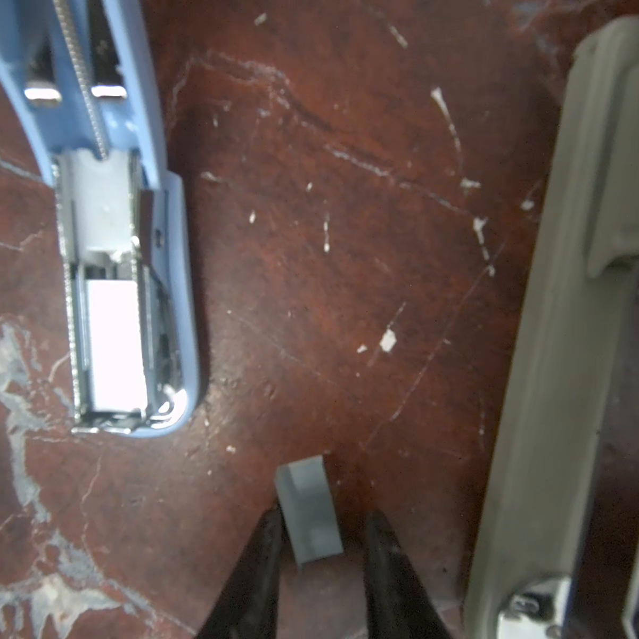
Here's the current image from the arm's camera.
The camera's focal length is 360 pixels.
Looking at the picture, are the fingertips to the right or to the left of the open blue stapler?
right
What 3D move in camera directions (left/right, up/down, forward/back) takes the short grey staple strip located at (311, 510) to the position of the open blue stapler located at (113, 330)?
4 centimetres to the left, 5 centimetres up, 2 centimetres back
